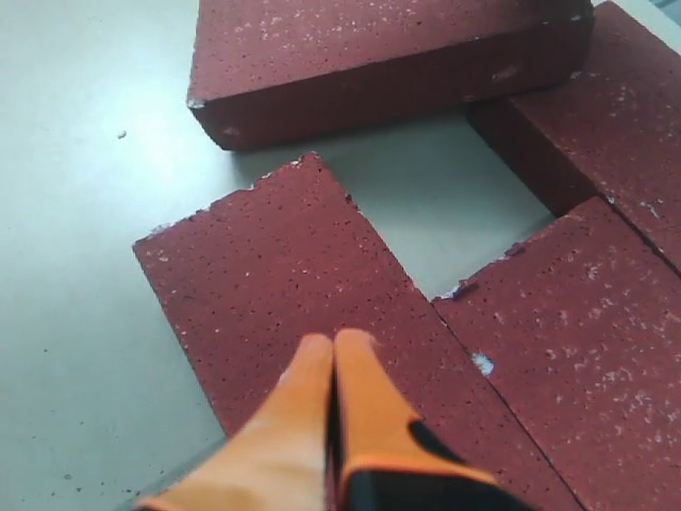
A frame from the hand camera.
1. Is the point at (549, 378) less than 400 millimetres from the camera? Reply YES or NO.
YES
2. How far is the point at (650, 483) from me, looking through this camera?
around 237 millimetres
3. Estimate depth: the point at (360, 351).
around 105 millimetres
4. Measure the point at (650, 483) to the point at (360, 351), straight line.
around 209 millimetres
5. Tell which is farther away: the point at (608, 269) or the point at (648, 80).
the point at (648, 80)
